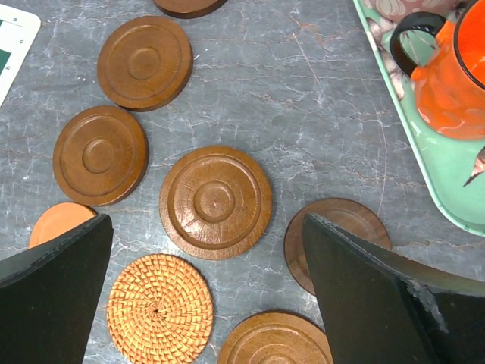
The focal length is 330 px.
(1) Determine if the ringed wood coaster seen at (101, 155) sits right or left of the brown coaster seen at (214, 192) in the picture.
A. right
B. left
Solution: B
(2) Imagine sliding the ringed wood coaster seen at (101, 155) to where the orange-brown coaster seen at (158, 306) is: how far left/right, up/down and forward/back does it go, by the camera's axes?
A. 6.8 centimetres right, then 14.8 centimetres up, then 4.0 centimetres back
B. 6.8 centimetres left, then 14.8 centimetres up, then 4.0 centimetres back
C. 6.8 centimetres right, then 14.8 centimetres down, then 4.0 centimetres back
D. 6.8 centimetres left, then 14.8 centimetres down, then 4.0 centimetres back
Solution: C
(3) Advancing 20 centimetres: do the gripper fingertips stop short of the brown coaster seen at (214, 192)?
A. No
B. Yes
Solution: A
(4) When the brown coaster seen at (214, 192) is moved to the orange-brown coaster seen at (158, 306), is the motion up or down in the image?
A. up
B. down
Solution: B
